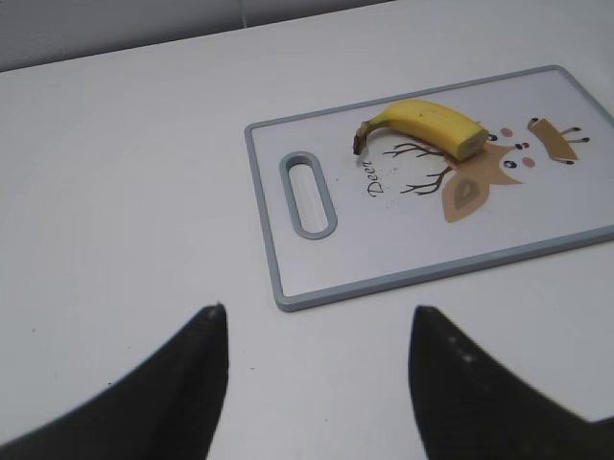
Q1. From the camera's viewpoint, is pixel (x=436, y=400) closer in than pixel (x=471, y=269)?
(A) No
(B) Yes
A1. (B) Yes

Q2. which one closer to camera, pixel (x=482, y=54) or pixel (x=86, y=393)?
(A) pixel (x=86, y=393)
(B) pixel (x=482, y=54)
A2. (A) pixel (x=86, y=393)

Q3. What depth would a depth sensor at the camera report for pixel (x=518, y=442)?
(A) 0.9 in
(B) 0.5 in
(C) 1.5 in
(D) 2.5 in
A3. (D) 2.5 in

Q4. Judging from the image, how far is pixel (x=436, y=400) from pixel (x=86, y=393)?
(A) 12.7 in
(B) 25.1 in
A4. (A) 12.7 in

Q5. I'd like the distance from the camera to pixel (x=544, y=344).
(A) 63.1 in
(B) 13.4 in
(C) 6.2 in
(D) 29.1 in
A5. (B) 13.4 in

Q6. How far is it from pixel (x=526, y=107) over to pixel (x=482, y=54)?
(A) 0.9 in
(B) 4.3 in
(C) 2.0 in
A6. (B) 4.3 in

